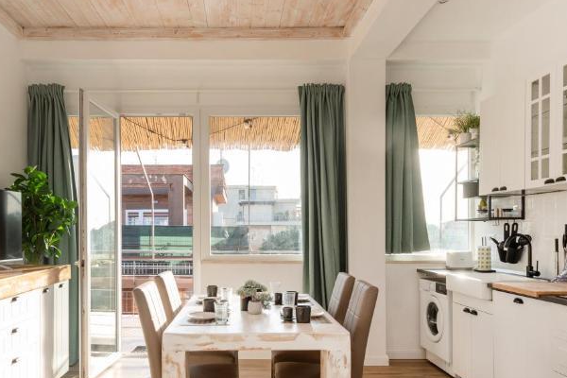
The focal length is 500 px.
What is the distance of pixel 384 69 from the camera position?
4652 mm

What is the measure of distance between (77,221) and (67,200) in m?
0.20

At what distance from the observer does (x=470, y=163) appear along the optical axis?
4927mm

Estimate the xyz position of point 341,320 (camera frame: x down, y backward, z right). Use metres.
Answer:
(0.84, -3.13, 0.36)

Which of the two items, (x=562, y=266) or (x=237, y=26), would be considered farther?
(x=237, y=26)

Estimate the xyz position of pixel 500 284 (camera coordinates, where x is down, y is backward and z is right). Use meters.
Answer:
(0.65, -3.39, 1.43)

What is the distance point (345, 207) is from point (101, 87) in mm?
2576

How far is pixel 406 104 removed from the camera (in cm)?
483

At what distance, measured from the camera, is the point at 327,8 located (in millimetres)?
4226

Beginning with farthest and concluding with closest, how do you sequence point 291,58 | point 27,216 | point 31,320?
point 291,58, point 27,216, point 31,320

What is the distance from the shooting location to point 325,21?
4493 millimetres

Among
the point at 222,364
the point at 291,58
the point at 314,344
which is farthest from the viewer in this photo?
the point at 291,58

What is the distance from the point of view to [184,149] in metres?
4.95

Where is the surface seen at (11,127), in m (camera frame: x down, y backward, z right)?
(-0.54, -4.29, -2.38)

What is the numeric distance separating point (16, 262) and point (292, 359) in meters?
2.23

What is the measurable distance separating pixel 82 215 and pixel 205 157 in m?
1.38

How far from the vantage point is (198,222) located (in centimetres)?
476

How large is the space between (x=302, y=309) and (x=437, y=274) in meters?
2.13

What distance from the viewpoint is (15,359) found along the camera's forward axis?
3022 millimetres

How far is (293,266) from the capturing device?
15.6ft

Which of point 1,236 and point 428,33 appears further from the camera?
point 428,33

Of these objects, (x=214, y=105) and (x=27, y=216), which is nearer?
(x=27, y=216)

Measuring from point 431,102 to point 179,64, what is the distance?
7.91 feet
